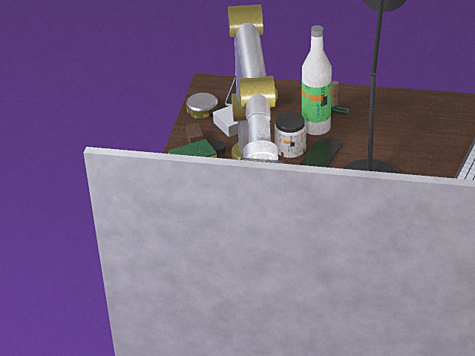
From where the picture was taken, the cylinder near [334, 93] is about 2.95 metres away.
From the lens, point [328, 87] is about 2.81 metres away.
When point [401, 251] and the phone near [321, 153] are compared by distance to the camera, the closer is point [401, 251].
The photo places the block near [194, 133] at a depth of 2.84 metres.
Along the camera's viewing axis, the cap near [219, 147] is 2.83 metres out.
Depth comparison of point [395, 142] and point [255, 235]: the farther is point [395, 142].
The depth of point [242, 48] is 2.47 metres.
